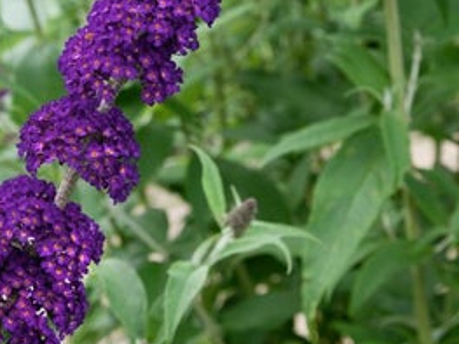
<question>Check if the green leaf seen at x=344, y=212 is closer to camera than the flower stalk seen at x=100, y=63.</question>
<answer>no</answer>
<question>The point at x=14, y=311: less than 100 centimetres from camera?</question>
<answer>yes</answer>
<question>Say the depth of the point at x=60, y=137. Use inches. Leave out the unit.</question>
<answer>20.7</answer>
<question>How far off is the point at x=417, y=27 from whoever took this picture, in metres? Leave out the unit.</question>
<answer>0.833</answer>
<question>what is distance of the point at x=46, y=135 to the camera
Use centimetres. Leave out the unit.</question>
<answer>52.8</answer>
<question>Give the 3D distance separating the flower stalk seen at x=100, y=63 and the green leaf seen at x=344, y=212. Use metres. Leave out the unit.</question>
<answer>0.235</answer>
